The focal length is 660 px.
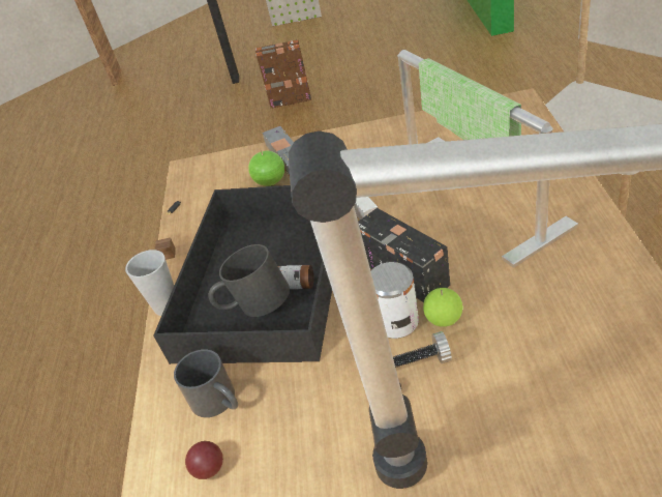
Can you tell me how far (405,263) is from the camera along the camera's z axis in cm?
109.0

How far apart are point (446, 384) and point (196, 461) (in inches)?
14.88

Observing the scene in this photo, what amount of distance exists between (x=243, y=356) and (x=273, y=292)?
0.377 ft

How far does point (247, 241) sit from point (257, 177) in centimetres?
16.8

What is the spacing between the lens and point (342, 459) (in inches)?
36.69

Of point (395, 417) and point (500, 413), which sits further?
point (500, 413)

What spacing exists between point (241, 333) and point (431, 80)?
575 mm

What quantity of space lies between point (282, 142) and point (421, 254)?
1.854ft

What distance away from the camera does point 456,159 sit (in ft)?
1.853

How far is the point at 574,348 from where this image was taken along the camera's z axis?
3.262 feet

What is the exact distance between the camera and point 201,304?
1212 mm

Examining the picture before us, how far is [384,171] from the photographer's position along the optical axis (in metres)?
0.560

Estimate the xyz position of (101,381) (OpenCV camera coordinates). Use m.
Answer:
(-0.798, 0.464, 2.349)

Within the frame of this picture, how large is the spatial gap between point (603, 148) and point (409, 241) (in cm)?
54.3

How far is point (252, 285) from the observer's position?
3.513 ft

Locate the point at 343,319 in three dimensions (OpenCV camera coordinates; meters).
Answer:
(0.014, 0.074, 0.685)

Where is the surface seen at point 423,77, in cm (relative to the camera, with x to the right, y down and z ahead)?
(17.4, -32.2, 122.4)

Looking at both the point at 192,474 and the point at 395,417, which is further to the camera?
the point at 192,474

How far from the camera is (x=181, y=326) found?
1166 mm

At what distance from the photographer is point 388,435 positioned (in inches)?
31.55
